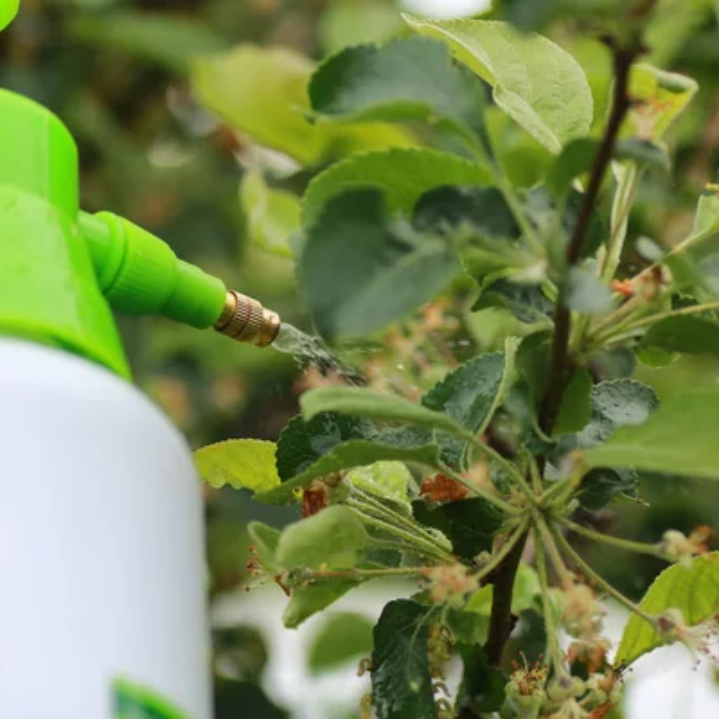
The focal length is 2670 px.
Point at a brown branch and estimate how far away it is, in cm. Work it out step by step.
Location: (561, 329)
Edges: (491, 664), (637, 6)
Span in the image = sqrt((637 - 491)**2 + (664 - 6)**2) = 674 px
Real span ~ 16.3 cm
Depth = focal length * real span / span in the image = 2670 * 16.3 / 674 = 64.6 cm
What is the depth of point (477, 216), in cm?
62.0
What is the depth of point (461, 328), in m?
0.990
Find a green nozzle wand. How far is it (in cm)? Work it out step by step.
Location: (169, 283)
Edges: (81, 234), (274, 338)
Span in the image = sqrt((274 - 81)**2 + (338 - 234)**2) = 219 px
Real span ~ 5.6 cm
Depth = focal length * real span / span in the image = 2670 * 5.6 / 219 = 68.3 cm
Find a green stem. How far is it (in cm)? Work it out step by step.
Location: (547, 604)
Edges: (536, 527), (558, 669)
Span in the image = sqrt((558 - 536)**2 + (669 - 527)**2) = 144 px
Real span ~ 3.7 cm
Depth = focal length * real span / span in the image = 2670 * 3.7 / 144 = 68.6 cm
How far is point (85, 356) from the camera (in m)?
0.618
